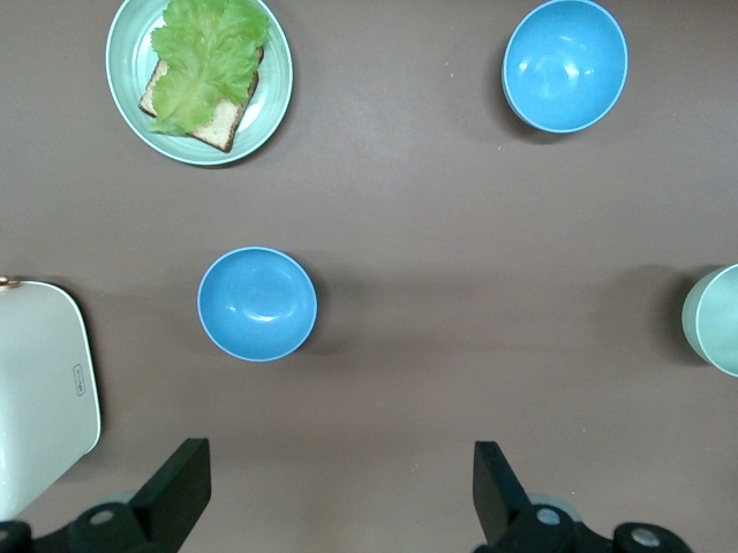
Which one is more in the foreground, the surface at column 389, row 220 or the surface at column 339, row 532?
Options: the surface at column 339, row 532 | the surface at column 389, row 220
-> the surface at column 389, row 220
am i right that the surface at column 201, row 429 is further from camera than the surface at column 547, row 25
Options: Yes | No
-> Yes
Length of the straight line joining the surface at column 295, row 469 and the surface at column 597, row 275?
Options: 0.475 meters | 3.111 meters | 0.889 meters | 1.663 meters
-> 0.475 meters
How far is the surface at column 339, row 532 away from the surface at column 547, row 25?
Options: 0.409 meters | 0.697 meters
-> 0.697 meters
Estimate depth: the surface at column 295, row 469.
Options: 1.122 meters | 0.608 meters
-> 0.608 meters
